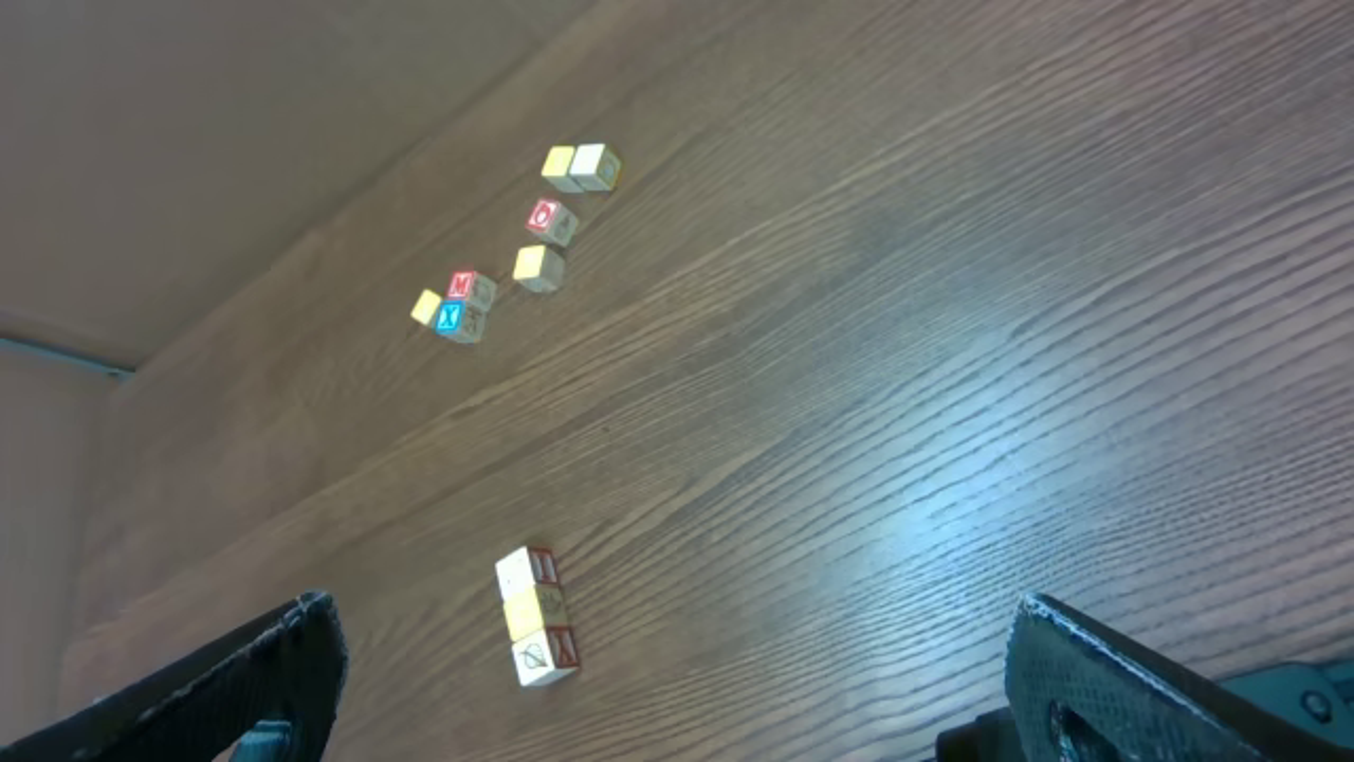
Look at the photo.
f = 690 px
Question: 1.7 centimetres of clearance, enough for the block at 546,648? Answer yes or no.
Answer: no

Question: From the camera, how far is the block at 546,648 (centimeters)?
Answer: 46.5 centimetres

